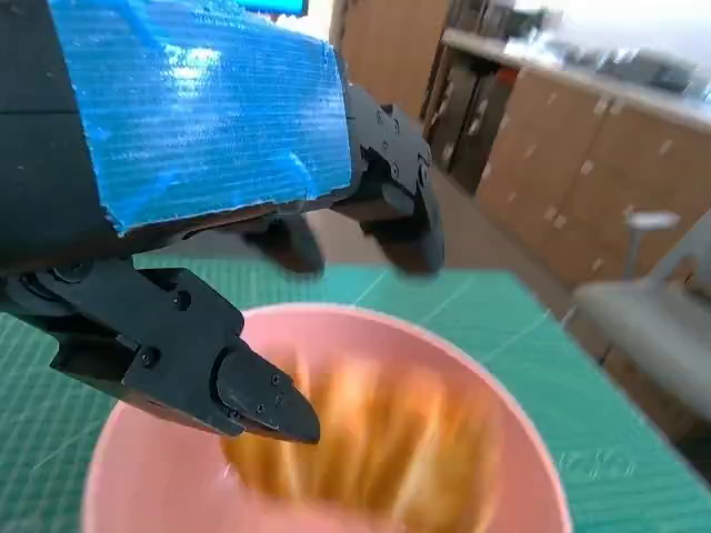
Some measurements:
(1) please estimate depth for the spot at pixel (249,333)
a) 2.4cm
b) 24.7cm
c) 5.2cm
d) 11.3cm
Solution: b) 24.7cm
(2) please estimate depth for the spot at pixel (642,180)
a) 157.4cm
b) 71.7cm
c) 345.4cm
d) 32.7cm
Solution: a) 157.4cm
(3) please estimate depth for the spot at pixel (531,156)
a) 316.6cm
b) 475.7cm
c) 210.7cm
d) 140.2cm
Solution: c) 210.7cm
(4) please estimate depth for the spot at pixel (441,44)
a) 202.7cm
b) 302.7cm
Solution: b) 302.7cm
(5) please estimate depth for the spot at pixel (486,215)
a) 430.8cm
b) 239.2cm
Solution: b) 239.2cm
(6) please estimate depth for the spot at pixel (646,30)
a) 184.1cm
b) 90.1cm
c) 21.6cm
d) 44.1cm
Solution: a) 184.1cm
